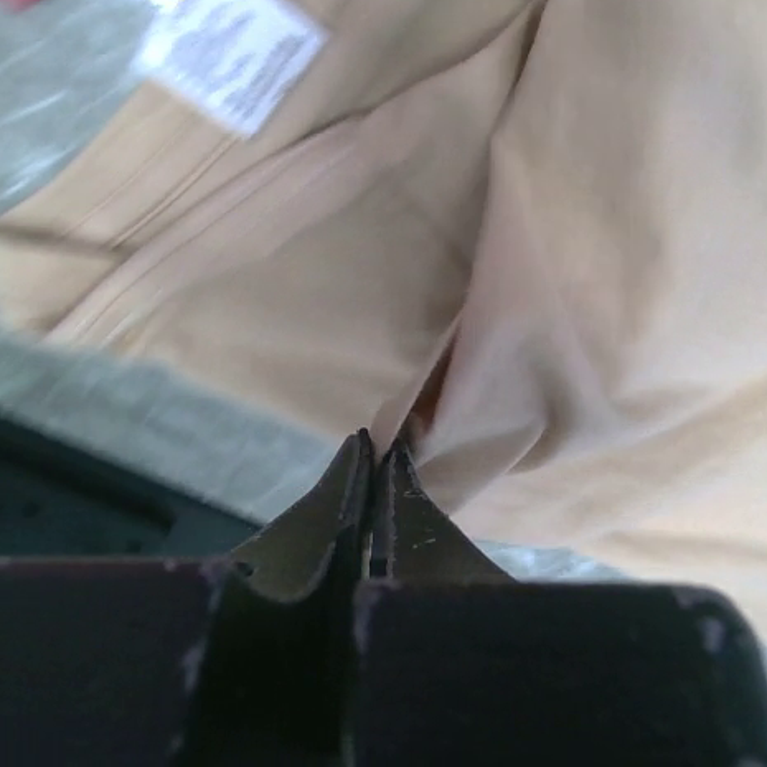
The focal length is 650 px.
Relative to the gripper, the white label is on the left.
Relative to the gripper, the beige cloth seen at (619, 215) is on the right.
The image puts the white label at a depth of 5.6 inches.
The beige cloth lies at roughly 6.8 inches from the camera.
